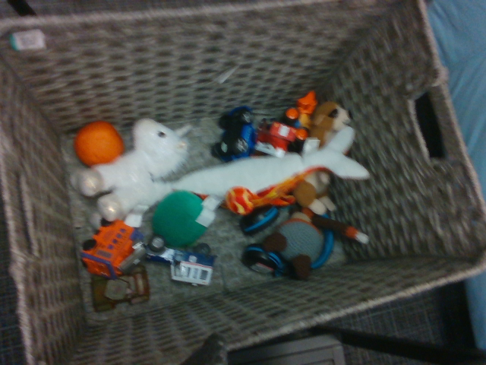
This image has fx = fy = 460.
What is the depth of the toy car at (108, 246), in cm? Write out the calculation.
Actual span ~ 9.0 cm
Endpoints: (95, 233), (131, 268)
Apparent span = sqrt((131 - 95)**2 + (268 - 233)**2) = 50 px
Distance from the camera = focal length * actual span / apparent span = 460 * 9.0 / 50 = 82.8 cm
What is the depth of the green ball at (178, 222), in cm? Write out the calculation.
Actual span ~ 10.5 cm
Endpoints: (174, 192), (182, 246)
Apparent span = sqrt((182 - 174)**2 + (246 - 192)**2) = 55 px
Distance from the camera = focal length * actual span / apparent span = 460 * 10.5 / 55 = 87.8 cm
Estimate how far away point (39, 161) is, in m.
0.682
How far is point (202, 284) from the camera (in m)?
0.907
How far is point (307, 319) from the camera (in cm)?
54.6
